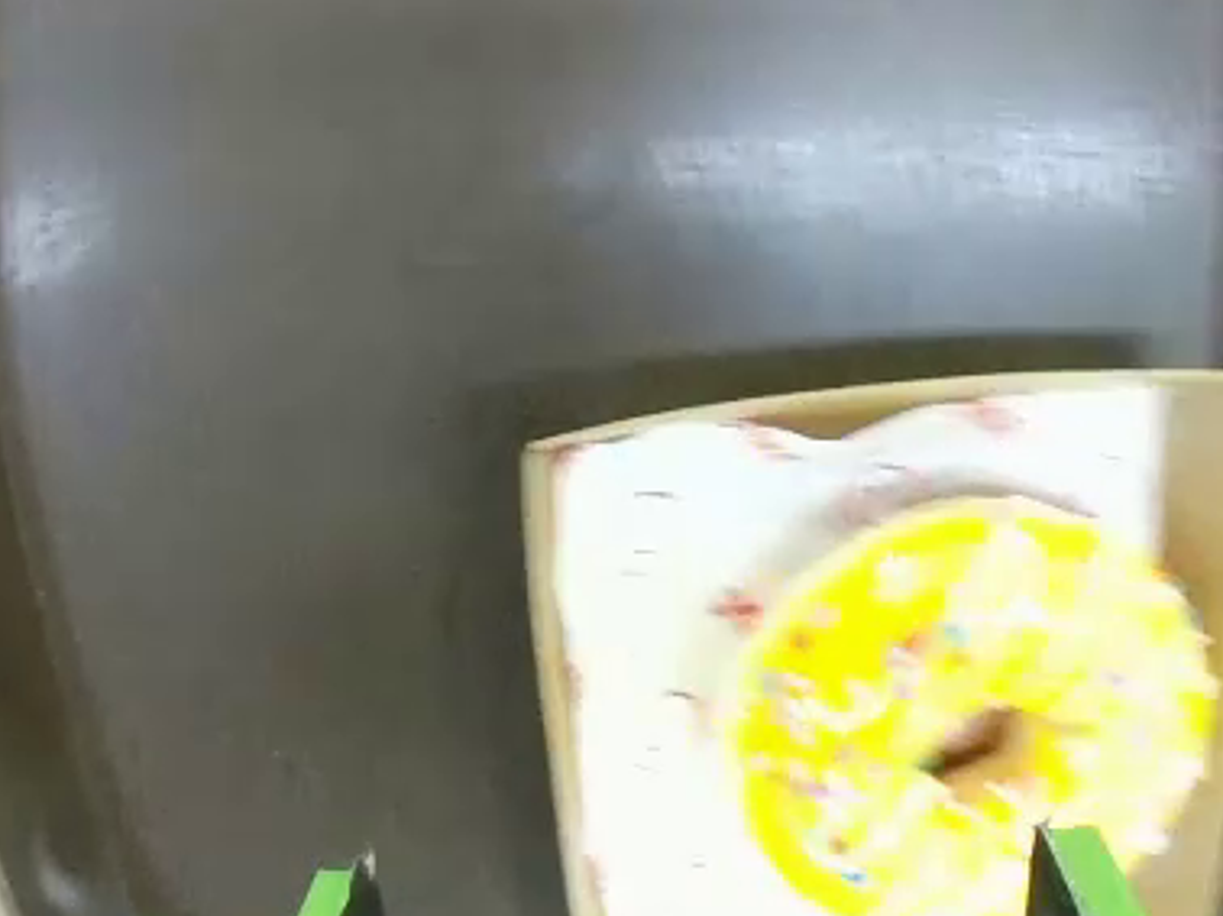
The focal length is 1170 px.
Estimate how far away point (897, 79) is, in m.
0.20
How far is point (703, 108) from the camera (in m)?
0.20
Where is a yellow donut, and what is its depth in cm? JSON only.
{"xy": [985, 671], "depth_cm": 20.0}
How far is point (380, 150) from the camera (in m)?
0.20
